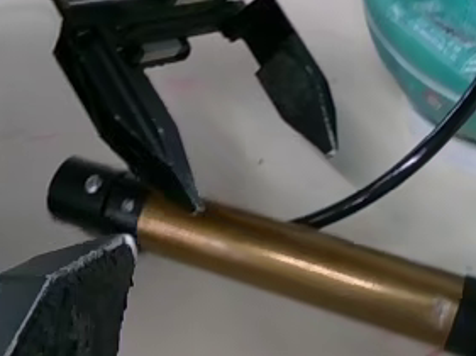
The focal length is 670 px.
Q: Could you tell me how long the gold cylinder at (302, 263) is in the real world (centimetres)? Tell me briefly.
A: Physically, the gold cylinder at (302, 263) is about 12.7 cm in length.
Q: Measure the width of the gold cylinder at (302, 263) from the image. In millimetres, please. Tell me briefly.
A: The physical width of the gold cylinder at (302, 263) comes out to 27 mm.
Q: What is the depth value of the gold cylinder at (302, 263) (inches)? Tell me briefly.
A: The gold cylinder at (302, 263) appears at a camera distance of 9.8 in.
